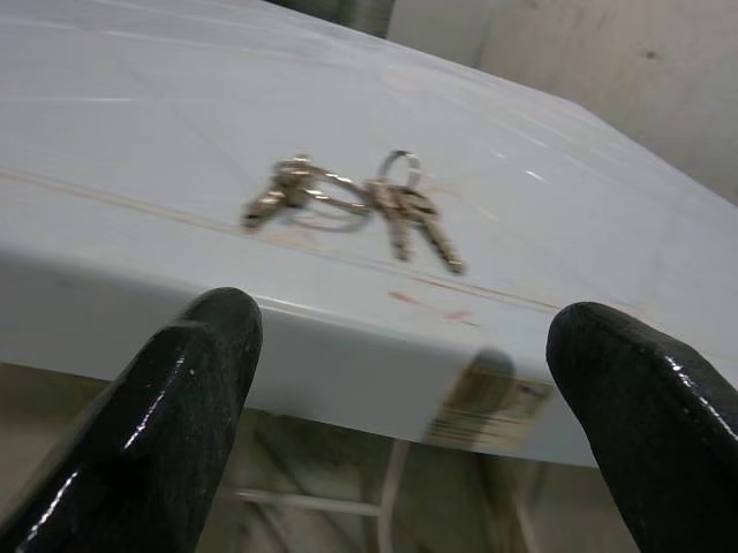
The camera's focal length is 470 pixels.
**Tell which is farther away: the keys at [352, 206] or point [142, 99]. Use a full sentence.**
Looking at the keys at [352, 206] and point [142, 99], the one further back is point [142, 99].

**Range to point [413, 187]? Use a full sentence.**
From the lens, point [413, 187] is about 22.3 centimetres away.

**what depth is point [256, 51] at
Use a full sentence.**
The distance between the camera and point [256, 51] comes out to 38.1 centimetres.

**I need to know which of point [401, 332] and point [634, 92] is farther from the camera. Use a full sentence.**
Of point [401, 332] and point [634, 92], the one with the larger depth is point [634, 92].

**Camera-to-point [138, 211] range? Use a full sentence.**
Seen from the camera, point [138, 211] lies at a depth of 14.0 centimetres.

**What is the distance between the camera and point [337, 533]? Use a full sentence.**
Point [337, 533] sits 80.6 centimetres from the camera.

